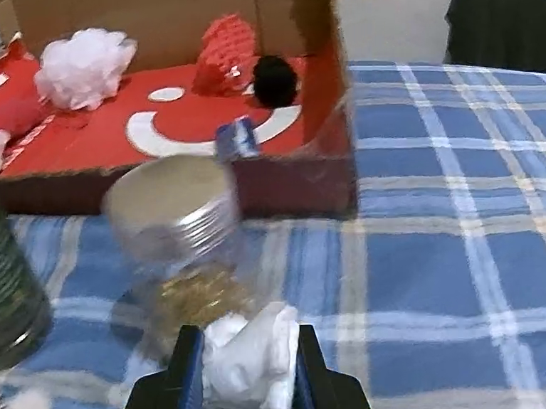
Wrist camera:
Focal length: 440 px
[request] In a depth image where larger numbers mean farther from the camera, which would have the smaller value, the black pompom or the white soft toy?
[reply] the white soft toy
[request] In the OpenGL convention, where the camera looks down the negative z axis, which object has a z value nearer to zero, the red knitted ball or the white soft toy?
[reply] the white soft toy
